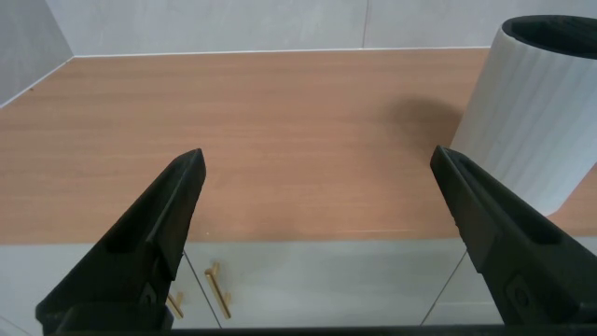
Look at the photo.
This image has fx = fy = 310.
the holder at (541, 111) vs the point at (436, 51) nearer camera: the holder at (541, 111)
which farther the point at (67, 185) or the point at (420, 134): the point at (420, 134)
camera proximity the point at (175, 119) vs the point at (547, 182): the point at (547, 182)
camera range to the point at (242, 115): 57 cm
